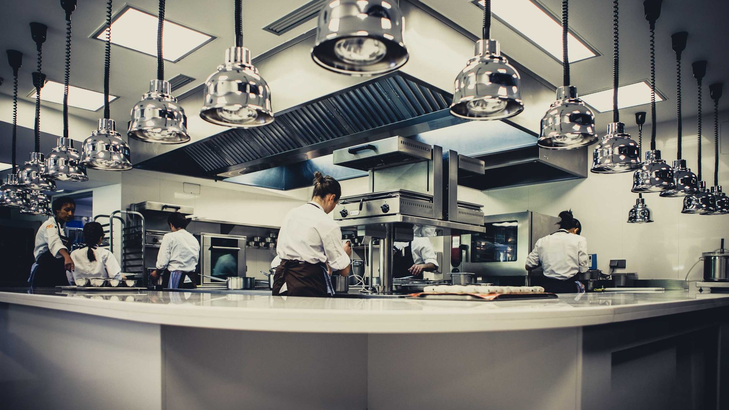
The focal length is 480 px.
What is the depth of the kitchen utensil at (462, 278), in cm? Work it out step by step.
Opposite edges: (450, 278), (474, 278)
Physical span ≈ 16.2 cm
Apparent span = 474 - 450 = 24 px
Distance = focal length * physical span / apparent span = 480 * 16.2 / 24 = 324.0 cm
